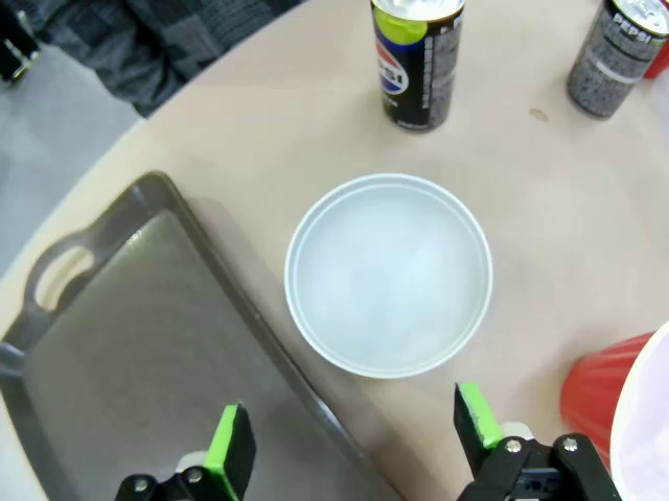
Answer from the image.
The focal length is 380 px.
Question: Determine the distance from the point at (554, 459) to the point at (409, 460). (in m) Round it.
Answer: Straight line: 0.16 m.

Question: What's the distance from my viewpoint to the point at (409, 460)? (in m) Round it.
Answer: That's 0.22 m.

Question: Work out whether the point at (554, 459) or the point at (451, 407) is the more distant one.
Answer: The point at (451, 407) is farther.

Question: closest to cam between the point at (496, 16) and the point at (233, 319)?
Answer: the point at (233, 319)

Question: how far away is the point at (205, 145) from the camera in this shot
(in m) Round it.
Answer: Roughly 0.27 m from the viewpoint.

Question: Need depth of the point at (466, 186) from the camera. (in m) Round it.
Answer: About 0.26 m.

